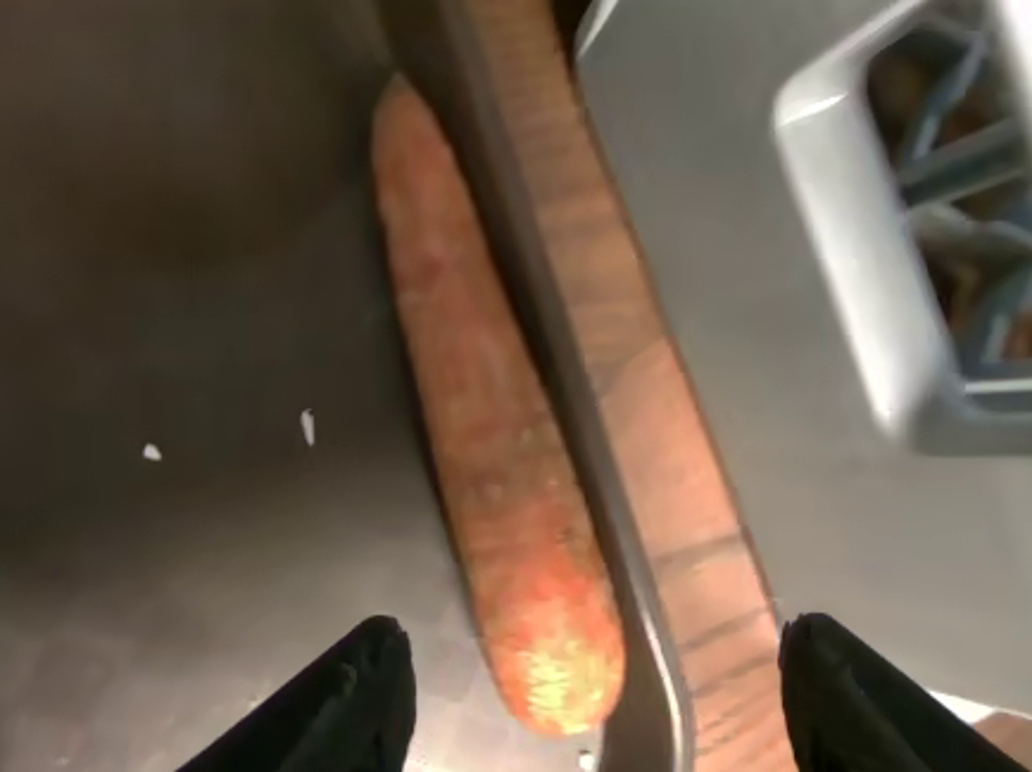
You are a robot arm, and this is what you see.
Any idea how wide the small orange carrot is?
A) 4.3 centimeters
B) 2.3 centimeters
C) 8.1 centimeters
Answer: B)
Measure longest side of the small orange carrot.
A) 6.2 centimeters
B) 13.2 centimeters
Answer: B)
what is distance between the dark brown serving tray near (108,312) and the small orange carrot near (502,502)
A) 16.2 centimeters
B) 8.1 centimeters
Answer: B)
